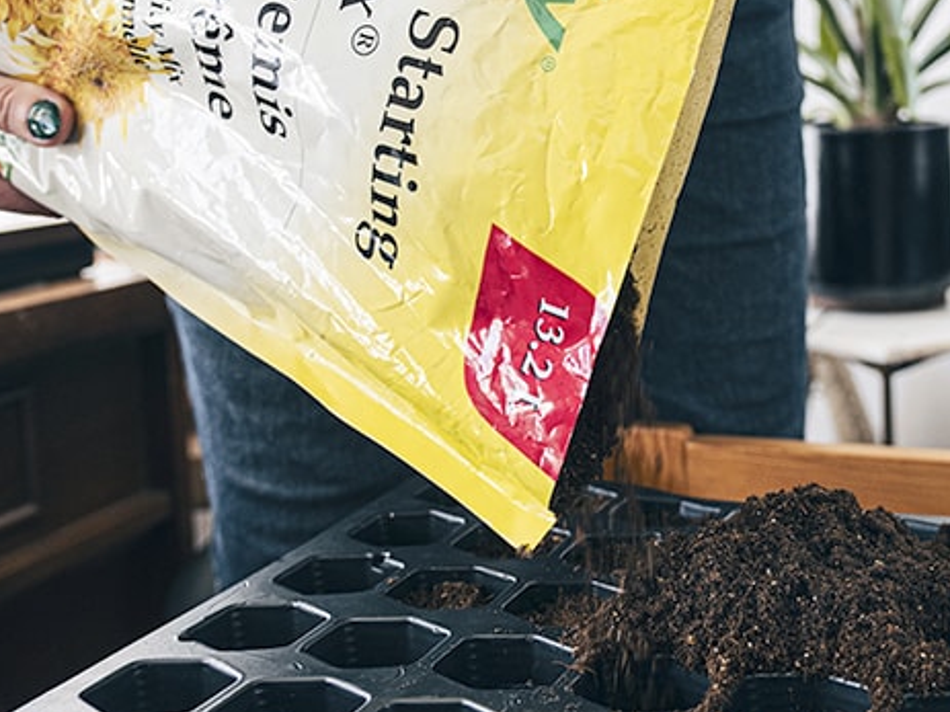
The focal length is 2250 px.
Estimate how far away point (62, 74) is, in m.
1.00
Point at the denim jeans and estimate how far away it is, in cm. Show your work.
Position in the image: (682, 343)
Edges: (214, 516), (799, 183)
Size in the image = √((799 - 214)² + (516 - 183)²) = 673 px
Physical size ≈ 37.4 cm
Distance from the camera = focal length × physical size / size in the image = 2250 × 37.4 / 673 = 125.0 cm
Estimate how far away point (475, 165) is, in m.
0.89
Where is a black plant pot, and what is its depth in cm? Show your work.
Position in the image: (883, 216)
Edges: (879, 308), (887, 126)
Size in the image = √((887 - 879)² + (308 - 126)²) = 182 px
Physical size ≈ 17.2 cm
Distance from the camera = focal length × physical size / size in the image = 2250 × 17.2 / 182 = 212.6 cm
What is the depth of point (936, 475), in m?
1.08
